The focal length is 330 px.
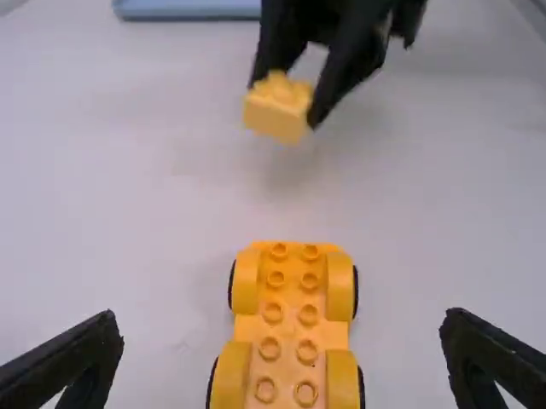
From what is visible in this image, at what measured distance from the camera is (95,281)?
19.2 cm

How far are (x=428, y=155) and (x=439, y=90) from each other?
0.302 ft

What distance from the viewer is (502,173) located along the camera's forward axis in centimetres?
23.4

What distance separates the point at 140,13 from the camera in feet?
1.36

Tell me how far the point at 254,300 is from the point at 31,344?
0.397 ft

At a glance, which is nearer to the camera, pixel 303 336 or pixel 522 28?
pixel 303 336

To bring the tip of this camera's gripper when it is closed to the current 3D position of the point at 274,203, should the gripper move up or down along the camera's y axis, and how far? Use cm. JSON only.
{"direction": "up", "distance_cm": 3.7}

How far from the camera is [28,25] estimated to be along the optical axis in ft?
1.42

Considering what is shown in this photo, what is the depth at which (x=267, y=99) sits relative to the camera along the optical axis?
0.560ft

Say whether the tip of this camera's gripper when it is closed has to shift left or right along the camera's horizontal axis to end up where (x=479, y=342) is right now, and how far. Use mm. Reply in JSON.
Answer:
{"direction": "right", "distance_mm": 46}

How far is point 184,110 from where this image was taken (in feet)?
0.97

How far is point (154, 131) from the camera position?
0.28 meters

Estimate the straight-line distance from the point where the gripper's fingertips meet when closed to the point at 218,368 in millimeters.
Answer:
50

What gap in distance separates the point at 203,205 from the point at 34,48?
0.34 m

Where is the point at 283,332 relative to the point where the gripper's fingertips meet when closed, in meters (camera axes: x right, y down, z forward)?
(0.001, 0.021, 0.052)

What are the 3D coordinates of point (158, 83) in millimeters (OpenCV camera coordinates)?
(-121, -123, 327)

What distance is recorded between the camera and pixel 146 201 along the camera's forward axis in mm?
229

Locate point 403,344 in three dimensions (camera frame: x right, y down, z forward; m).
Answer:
(0.061, 0.068, 0.164)

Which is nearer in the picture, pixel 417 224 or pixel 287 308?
pixel 287 308

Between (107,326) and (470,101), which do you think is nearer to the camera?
(107,326)

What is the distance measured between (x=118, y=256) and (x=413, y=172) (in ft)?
0.67

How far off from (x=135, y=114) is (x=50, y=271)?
15.5cm

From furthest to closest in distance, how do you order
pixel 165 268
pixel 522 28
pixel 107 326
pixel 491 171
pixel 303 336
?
pixel 522 28 → pixel 491 171 → pixel 165 268 → pixel 303 336 → pixel 107 326

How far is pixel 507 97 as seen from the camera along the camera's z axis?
0.29 metres

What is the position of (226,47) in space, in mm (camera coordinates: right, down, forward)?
(-60, -178, 367)

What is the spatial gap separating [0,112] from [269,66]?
28.2 cm

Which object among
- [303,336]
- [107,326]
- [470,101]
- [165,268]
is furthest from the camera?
[470,101]
